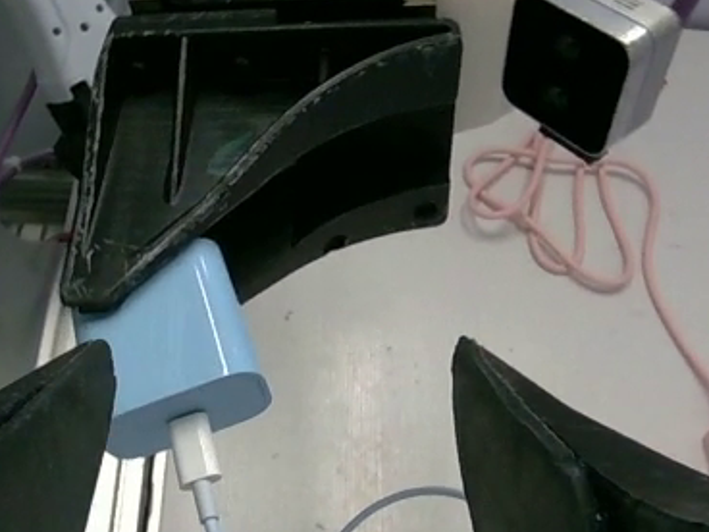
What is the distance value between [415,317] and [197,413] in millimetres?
450

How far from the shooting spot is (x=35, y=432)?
0.344 ft

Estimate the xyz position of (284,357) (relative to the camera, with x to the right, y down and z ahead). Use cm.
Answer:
(-5.5, 7.1, 58.5)

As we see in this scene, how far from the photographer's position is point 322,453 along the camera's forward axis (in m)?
0.55

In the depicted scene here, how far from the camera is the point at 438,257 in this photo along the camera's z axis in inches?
25.78

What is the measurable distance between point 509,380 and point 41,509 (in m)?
0.07

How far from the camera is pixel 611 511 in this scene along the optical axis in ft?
0.25

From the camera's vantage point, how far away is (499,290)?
646 mm

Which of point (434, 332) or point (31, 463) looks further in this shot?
point (434, 332)

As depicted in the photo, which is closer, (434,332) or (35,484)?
(35,484)

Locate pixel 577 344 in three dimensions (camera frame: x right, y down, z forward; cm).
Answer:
(18.1, 6.4, 62.9)

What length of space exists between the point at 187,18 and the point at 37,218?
1.457 ft

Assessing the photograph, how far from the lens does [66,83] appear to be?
0.48 meters

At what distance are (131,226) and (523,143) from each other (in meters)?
0.59

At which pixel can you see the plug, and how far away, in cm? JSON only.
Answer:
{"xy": [180, 345], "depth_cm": 17.8}

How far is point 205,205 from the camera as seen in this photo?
194 millimetres

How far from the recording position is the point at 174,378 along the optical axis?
0.569 feet

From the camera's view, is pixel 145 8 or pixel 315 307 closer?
pixel 145 8
